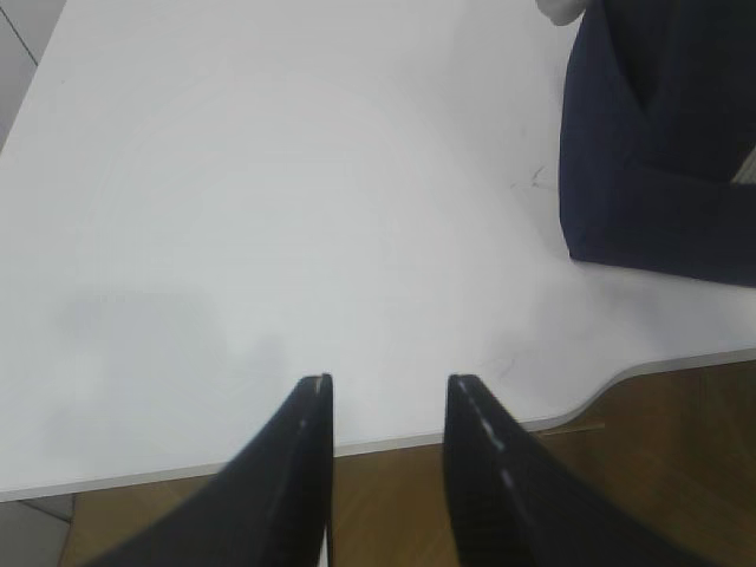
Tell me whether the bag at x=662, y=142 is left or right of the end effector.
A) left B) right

B)

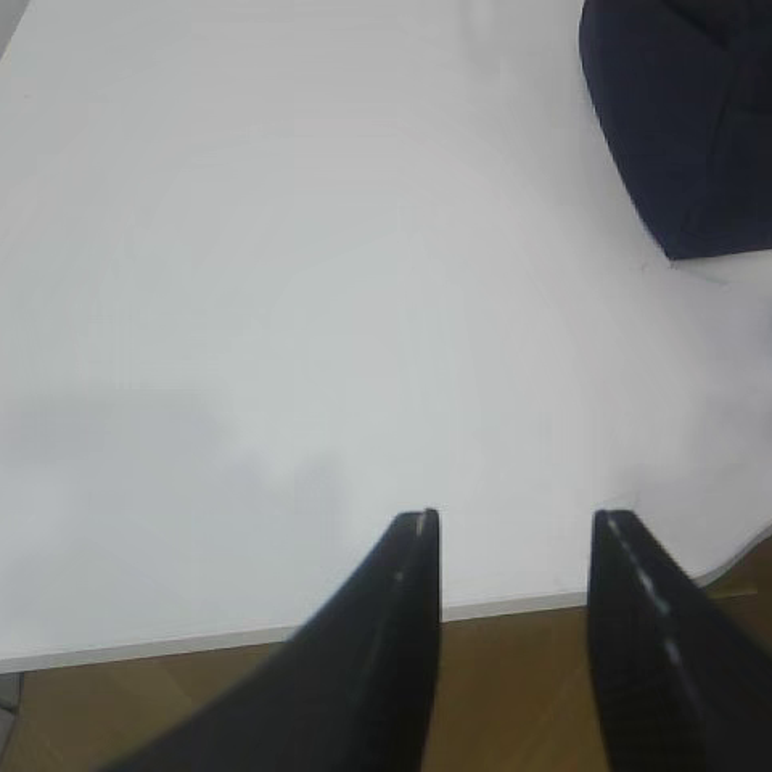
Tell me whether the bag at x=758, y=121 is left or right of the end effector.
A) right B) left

A)

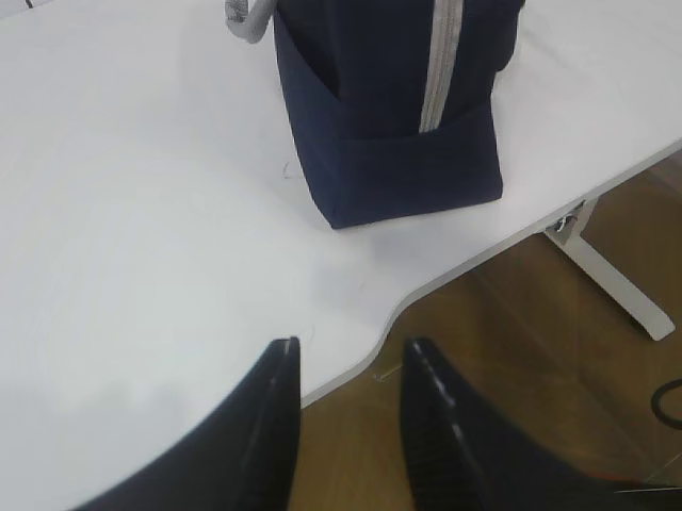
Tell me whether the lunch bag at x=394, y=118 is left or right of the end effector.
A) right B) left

A)

